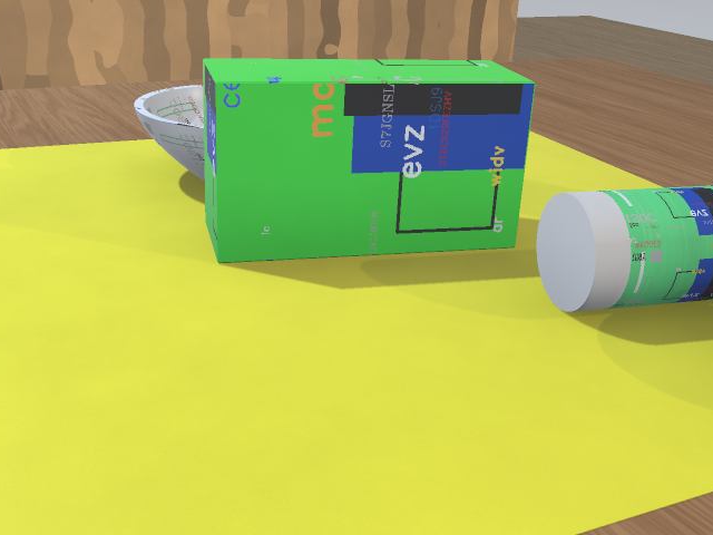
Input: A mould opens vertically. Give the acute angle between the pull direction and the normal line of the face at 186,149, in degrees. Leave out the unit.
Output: 53
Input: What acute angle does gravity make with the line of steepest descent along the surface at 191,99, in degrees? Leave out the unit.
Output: 26
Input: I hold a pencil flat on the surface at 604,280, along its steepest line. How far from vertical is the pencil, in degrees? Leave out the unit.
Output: 6
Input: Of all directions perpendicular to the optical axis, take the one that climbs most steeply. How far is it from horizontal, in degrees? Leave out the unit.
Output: 67
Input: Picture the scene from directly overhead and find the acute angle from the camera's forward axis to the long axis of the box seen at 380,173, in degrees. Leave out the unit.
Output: 74
